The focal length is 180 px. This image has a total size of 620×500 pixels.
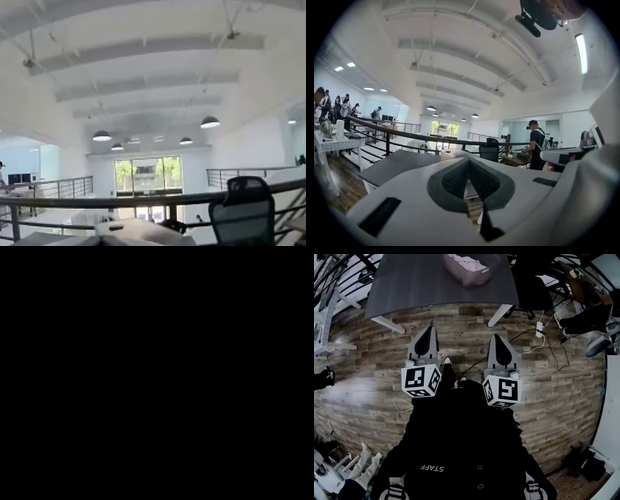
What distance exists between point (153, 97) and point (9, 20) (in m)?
4.343

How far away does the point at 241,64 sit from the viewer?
188.90 inches

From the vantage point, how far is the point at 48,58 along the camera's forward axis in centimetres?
332.0

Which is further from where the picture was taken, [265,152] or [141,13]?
[265,152]

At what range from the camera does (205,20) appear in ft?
10.601

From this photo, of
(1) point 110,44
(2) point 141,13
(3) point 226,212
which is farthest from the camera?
(1) point 110,44

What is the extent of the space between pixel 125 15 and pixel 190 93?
342.7 centimetres

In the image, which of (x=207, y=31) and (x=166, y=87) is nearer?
(x=207, y=31)

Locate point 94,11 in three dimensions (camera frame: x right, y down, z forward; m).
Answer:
(-0.771, -1.696, 2.333)

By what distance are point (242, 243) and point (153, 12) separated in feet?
10.790

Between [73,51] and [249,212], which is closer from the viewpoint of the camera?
[249,212]

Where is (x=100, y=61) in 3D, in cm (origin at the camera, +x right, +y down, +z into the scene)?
(-108.3, -137.0, 364.2)

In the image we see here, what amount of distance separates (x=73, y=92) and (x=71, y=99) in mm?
222

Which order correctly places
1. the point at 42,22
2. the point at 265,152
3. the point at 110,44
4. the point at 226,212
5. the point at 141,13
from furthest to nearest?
the point at 265,152, the point at 110,44, the point at 141,13, the point at 42,22, the point at 226,212

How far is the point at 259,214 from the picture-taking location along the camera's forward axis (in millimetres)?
1011

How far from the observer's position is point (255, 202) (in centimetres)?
104.8

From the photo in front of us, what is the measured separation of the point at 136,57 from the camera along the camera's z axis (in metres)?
3.998

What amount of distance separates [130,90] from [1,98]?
10.924ft

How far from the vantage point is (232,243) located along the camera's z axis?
915 millimetres

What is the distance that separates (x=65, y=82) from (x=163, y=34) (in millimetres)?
2746

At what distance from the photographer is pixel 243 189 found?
1048 mm

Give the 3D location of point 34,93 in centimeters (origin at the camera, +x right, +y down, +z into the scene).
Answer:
(-288.8, -81.5, 370.2)

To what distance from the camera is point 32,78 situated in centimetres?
356.9
